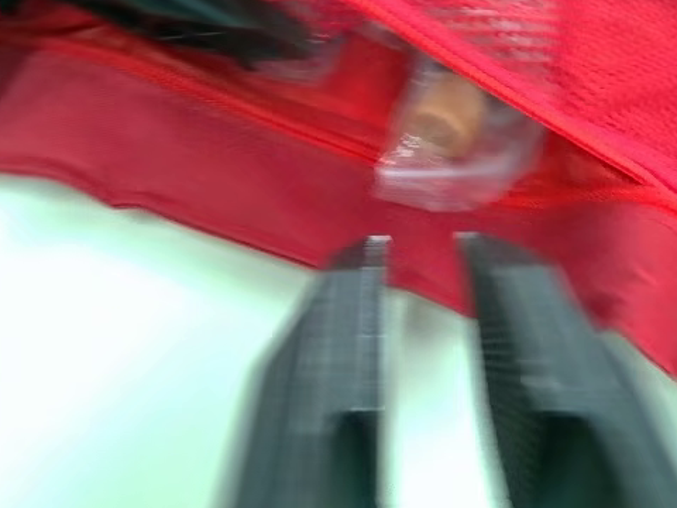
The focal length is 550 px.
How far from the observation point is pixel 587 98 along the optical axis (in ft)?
0.483

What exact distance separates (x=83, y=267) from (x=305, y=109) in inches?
2.66

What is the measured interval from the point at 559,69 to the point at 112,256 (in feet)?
0.416

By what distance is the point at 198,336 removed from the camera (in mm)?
128

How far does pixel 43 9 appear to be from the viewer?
13.3 cm

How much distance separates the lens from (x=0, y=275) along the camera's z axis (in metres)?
0.128

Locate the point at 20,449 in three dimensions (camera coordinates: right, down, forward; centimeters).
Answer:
(-6.5, 4.0, 11.6)

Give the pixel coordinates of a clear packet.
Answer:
[436,151]

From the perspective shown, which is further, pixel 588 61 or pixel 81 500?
pixel 588 61

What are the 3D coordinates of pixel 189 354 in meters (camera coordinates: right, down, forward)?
(-0.033, 0.023, 0.127)

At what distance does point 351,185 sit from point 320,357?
0.078 metres

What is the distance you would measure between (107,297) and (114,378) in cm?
1.9

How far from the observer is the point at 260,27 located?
0.128 metres

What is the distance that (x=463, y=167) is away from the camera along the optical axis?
13.1 centimetres

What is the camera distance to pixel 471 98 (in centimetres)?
13.1

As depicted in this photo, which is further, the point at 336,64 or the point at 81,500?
the point at 336,64

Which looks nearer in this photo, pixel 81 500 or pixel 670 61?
pixel 81 500

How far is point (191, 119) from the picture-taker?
0.453 ft
